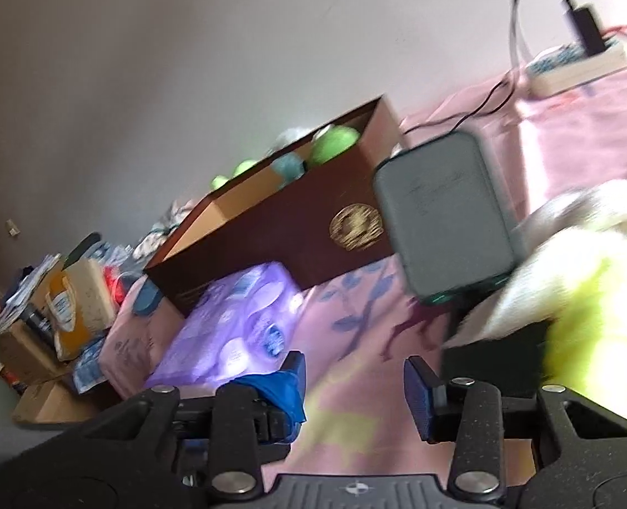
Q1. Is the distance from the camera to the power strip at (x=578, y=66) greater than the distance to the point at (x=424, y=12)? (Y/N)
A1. N

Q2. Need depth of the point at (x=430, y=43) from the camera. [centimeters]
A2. 68.9 centimeters

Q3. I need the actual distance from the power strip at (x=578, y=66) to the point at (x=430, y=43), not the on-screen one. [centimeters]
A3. 32.7 centimeters

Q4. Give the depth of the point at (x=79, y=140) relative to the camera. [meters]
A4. 1.102 meters

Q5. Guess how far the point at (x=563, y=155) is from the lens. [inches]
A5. 13.5 inches

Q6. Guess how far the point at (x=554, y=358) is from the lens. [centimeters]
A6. 15.2 centimeters

